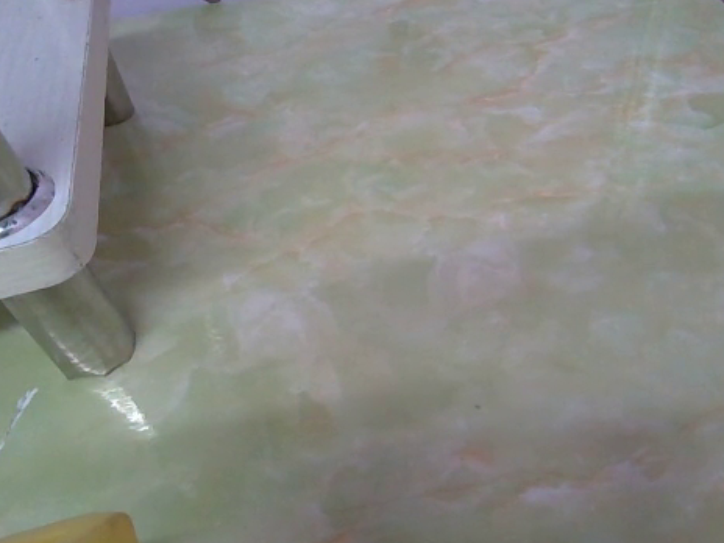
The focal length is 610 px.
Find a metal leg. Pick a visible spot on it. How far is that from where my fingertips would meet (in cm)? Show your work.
Where the fingertips would meet: pixel (438, 533), depth: about 9.3 cm
Metal leg: pixel (70, 317), depth: about 18.0 cm
Ahead = object depth - fingertip depth = 18.0 - 9.3 = 8.7 cm
Right of the fingertips: about -10.8 cm
Down from the fingertips: about -3.0 cm
Straight-line distance = sqrt(ahead^2 + right^2 + down^2) = sqrt(8.7^2 + (-10.8)^2 + (-3.0)^2) = 14.2 cm
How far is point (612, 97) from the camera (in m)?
0.294
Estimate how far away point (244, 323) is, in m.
0.211
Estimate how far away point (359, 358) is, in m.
0.199
